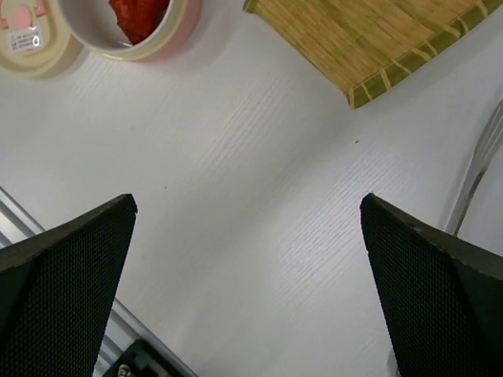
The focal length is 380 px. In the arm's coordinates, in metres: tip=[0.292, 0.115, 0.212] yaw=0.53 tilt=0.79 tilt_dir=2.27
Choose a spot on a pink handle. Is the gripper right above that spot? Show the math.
Pink handle: at (40, 10)
Where the gripper would land: (285, 152)
Gap right in the picture ≈ -0.235 m
Gap up in the picture ≈ 0.133 m
Picture right, in the arm's axes = (cos(yaw), sin(yaw)) = (cos(0.53), sin(0.53)) = (0.863, 0.506)
Picture up, in the arm's axes = (-sin(yaw), cos(yaw)) = (-0.506, 0.863)
Move = gap right × picture right + gap up × picture up = -0.235 × (0.863, 0.506) + 0.133 × (-0.506, 0.863) = (-0.270, -0.004) m
New position = tip + move = (0.292, 0.115) + (-0.270, -0.004) = (0.022, 0.111) m
Distance to move = √((-0.270)² + (-0.004)²) = 0.270 m
Lined up (within 0.02 m)? 0.270 ≥ 0.02, so no
